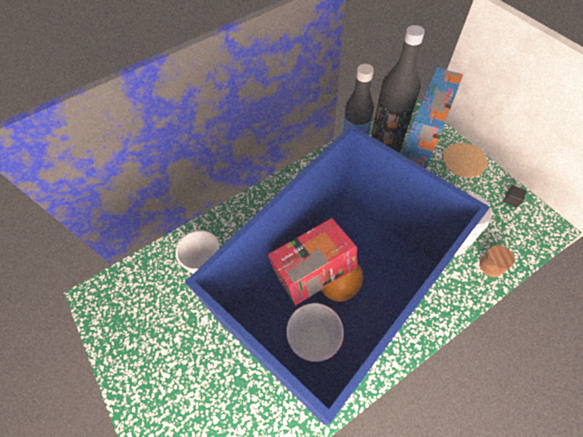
Find the real distance, not the image one, between the box at pixel (314, 260) and the bottle at pixel (360, 101). [millimeters] Roughly is fine.
Answer: 353 mm
what is distance between the spot at pixel (192, 207) and the spot at pixel (341, 3)
[millimeters] Roughly is fine.
Answer: 794 mm
distance camera the spot at pixel (341, 3)
[millimeters] Roughly is fine.
Answer: 1031 mm
The box at pixel (314, 260) closer than 330 mm to the lens?
Answer: no
Need depth of the spot at pixel (268, 224) from the camera. [millimeters] Roughly is fine.
Answer: 599 mm
For the log: distance between the spot at pixel (268, 224) and the coaster at pixel (465, 159) (millimeters)? Roughly is fine.
Answer: 537 mm
Report the depth value at the bottle at pixel (360, 101). [millimeters] Roughly is fine.
Answer: 745 mm
Depth check: which is nearer the camera, the coaster at pixel (465, 159) or the spot at pixel (192, 207)?
Answer: the coaster at pixel (465, 159)
